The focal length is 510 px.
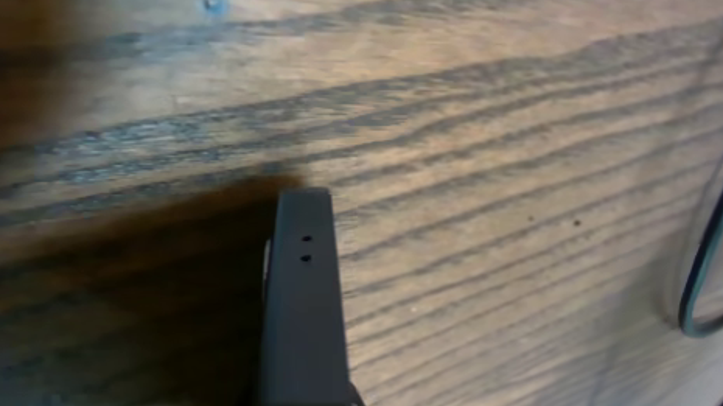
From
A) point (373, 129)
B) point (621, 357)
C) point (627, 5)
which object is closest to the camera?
point (373, 129)

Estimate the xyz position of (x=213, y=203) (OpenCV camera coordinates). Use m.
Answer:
(-0.022, 0.000, 0.072)

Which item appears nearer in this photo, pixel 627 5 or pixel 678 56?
pixel 627 5

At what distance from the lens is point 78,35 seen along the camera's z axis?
0.176ft

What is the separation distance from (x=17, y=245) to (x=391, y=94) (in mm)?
58

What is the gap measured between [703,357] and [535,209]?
251 mm

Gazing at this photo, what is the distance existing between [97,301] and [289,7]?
48 millimetres

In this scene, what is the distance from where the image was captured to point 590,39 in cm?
11.0

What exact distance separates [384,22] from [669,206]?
0.453 ft

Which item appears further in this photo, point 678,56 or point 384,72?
point 678,56

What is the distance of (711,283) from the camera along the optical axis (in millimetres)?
244

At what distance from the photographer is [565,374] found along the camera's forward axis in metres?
0.187

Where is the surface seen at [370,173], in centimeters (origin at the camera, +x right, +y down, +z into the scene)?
(0.1, -0.5, 8.9)

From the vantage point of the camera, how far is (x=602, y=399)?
228 mm

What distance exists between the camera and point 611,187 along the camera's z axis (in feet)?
0.472

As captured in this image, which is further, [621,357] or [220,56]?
[621,357]

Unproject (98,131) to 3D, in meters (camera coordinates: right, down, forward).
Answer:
(-0.032, -0.009, 0.059)

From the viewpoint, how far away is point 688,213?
0.613 feet

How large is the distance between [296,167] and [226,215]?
0.043 ft

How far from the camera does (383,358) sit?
0.115 metres

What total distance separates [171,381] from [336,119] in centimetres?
5.1

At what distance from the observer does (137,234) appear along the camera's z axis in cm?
6.7

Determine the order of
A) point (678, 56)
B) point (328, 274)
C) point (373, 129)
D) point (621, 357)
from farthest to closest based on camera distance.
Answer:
point (621, 357) > point (678, 56) > point (373, 129) > point (328, 274)
